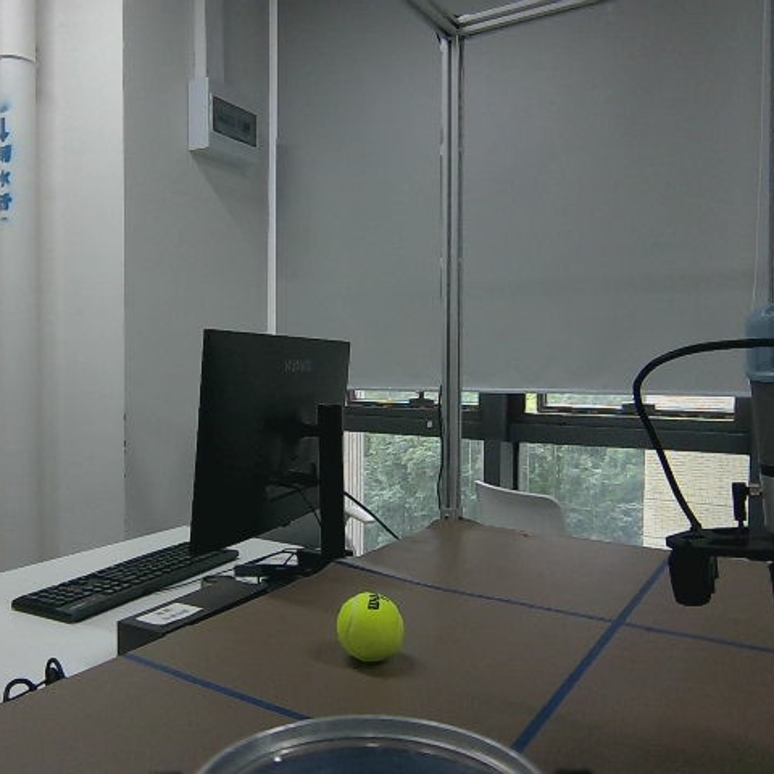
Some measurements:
Query: Would a ruler show the tennis ball near column 370, row 624 as wider than 14 centimetres? (yes/no)
Result: no
Query: How far away does the tennis ball near column 370, row 624 sit from the point where this was shot? [cm] Roughly is fine. Spell it out.
Result: seventy-four centimetres
